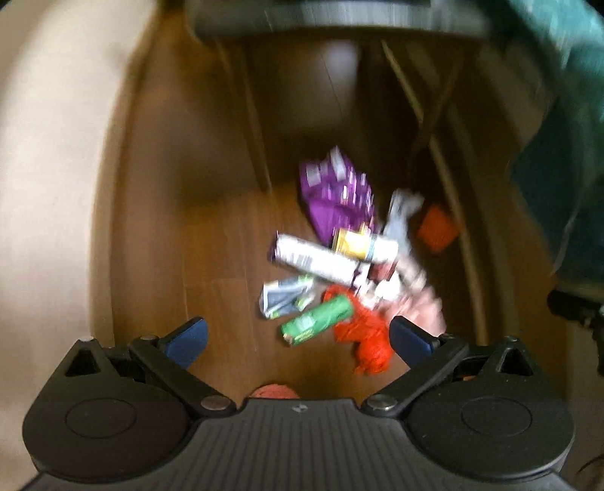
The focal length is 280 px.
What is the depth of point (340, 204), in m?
0.57
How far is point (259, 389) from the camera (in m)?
0.52
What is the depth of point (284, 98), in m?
0.66
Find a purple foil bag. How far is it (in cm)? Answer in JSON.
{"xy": [338, 196], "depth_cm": 56.7}
